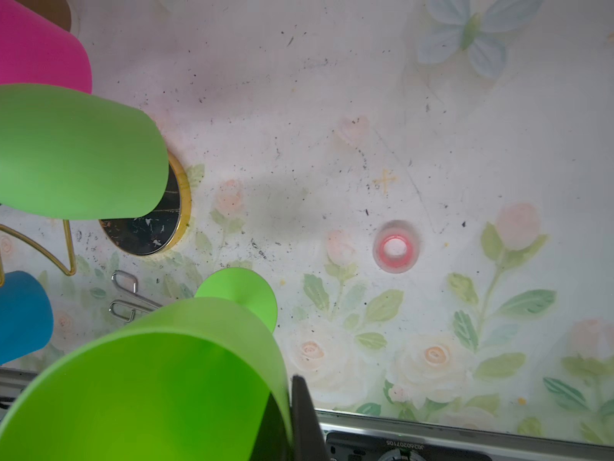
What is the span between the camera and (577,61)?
27.0 centimetres

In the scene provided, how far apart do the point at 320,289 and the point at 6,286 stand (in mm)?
323

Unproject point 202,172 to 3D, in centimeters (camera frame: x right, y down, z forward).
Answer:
(-14.7, -7.4, 35.3)

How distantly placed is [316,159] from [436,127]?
134 mm

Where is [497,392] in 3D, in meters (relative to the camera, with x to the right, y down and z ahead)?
(0.220, 0.175, 0.306)

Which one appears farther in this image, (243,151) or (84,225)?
(84,225)

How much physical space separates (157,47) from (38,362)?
0.582 m

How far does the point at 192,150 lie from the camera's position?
1.157 ft

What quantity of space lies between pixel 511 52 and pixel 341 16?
6.91 inches

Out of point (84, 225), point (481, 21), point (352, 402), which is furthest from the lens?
point (84, 225)

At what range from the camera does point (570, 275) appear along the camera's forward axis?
0.933 feet

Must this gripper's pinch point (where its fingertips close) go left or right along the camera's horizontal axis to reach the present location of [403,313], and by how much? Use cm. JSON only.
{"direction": "right", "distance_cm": 12.4}

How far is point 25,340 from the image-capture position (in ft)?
0.742

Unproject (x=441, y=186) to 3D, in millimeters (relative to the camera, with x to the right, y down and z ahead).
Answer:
(147, -44, 300)

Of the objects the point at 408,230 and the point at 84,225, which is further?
the point at 84,225

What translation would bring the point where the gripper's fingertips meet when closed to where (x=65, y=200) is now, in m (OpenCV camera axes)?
(-0.136, -0.072, 0.053)

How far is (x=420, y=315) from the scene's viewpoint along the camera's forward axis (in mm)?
315

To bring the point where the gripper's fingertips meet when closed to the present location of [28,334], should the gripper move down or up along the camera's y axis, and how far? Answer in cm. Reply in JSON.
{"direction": "down", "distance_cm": 3.8}

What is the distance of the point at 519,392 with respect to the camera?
0.302m

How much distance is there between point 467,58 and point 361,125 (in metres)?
0.116

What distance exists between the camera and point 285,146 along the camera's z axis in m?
0.328

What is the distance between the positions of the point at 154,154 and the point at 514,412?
17.61 inches

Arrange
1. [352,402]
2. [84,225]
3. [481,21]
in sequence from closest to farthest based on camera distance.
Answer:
[481,21] → [352,402] → [84,225]

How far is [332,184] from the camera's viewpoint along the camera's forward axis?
32.1 centimetres

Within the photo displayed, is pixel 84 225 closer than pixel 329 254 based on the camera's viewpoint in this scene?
No

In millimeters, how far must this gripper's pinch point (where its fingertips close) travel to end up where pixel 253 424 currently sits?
39

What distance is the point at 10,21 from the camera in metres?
0.164
